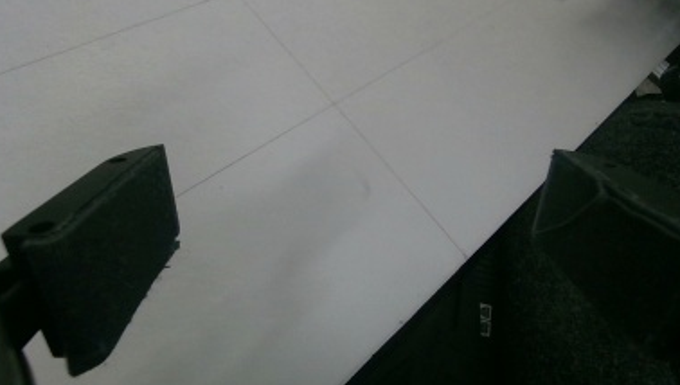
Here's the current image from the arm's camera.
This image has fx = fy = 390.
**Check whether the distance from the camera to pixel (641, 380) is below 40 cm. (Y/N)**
Y

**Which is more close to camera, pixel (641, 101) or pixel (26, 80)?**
pixel (26, 80)

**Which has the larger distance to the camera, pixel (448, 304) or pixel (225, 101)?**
pixel (448, 304)

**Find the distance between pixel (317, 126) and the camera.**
about 20.3 cm

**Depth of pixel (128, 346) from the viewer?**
about 14.0 cm

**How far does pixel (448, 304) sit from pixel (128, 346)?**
about 17.3 cm

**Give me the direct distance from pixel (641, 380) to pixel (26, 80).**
about 31.7 cm

